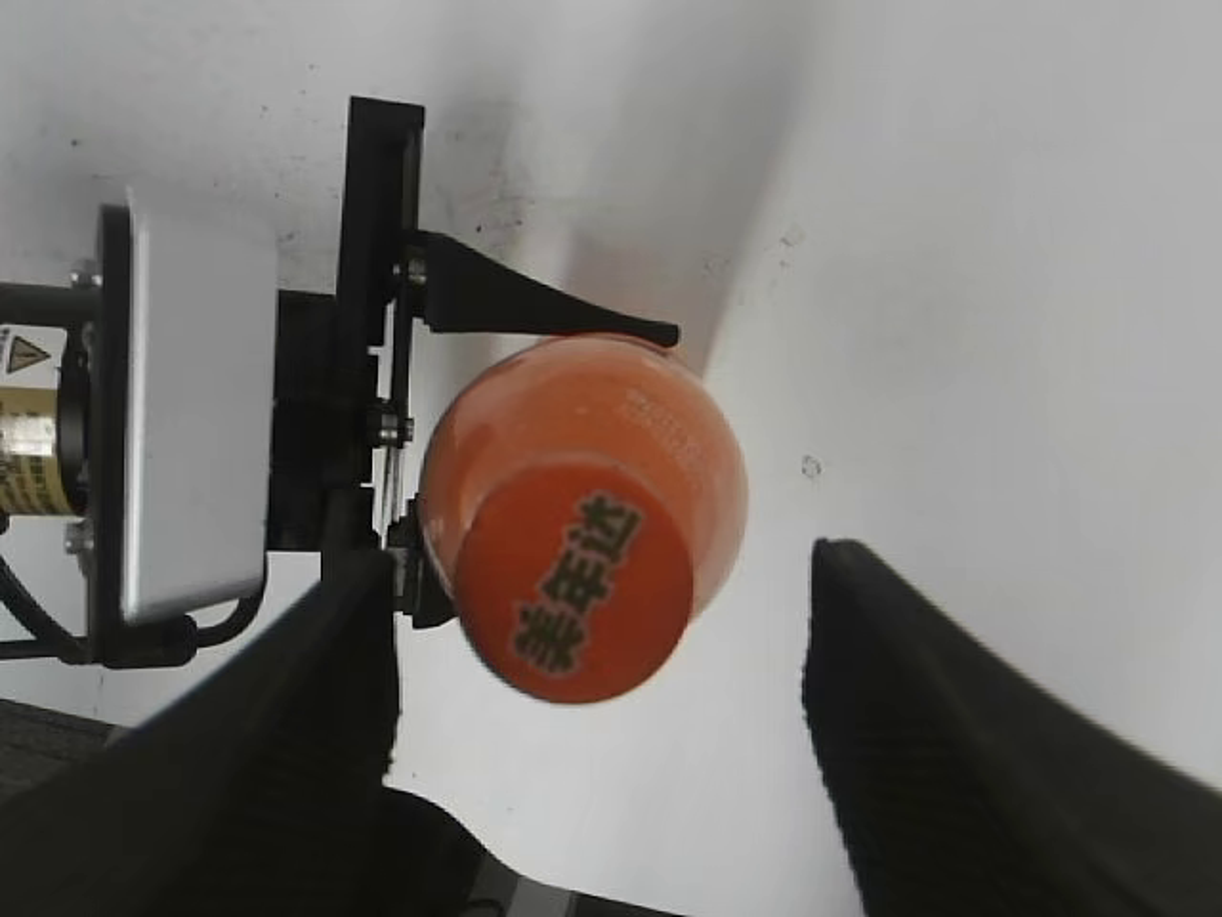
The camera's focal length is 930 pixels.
From where this photo was taken, how far away is the bottle, in inches? A rough figure will do.
=> Roughly 4 inches
I'd like to know the width of the orange cap. [inches] A rough figure will do.
=> Roughly 1 inch
how far apart the bottle at (583, 478) and the label at (31, 486)
[inches] A rough figure will do.
=> Roughly 6 inches
